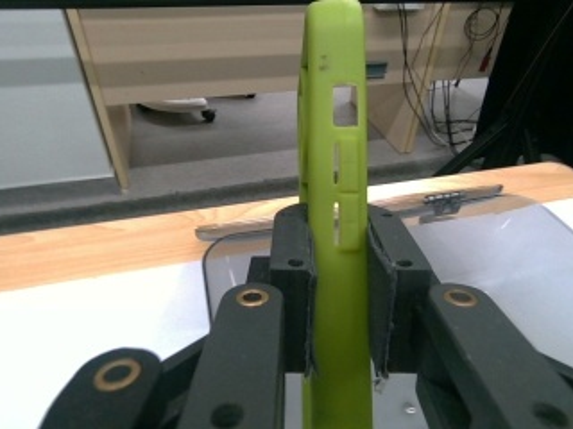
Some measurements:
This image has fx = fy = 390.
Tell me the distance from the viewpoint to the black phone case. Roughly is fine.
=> This photo doesn't show any black phone case.
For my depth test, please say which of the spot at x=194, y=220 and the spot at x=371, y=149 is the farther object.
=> The spot at x=371, y=149.
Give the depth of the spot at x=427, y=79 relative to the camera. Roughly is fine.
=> ~58 inches.
